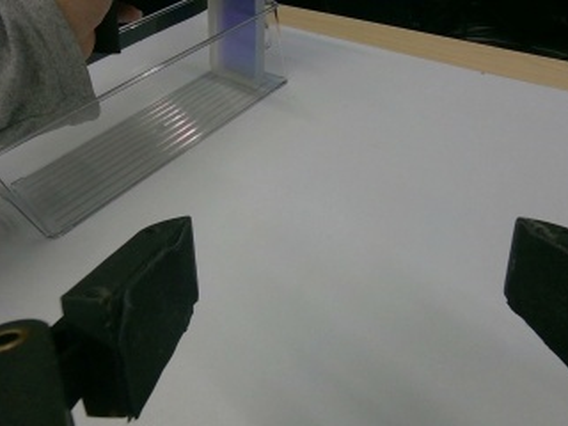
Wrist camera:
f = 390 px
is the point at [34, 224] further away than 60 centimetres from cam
No
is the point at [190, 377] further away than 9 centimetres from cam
Yes
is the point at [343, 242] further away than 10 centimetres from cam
Yes
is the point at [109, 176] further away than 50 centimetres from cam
No
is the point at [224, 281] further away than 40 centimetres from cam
No
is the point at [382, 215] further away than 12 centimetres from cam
Yes
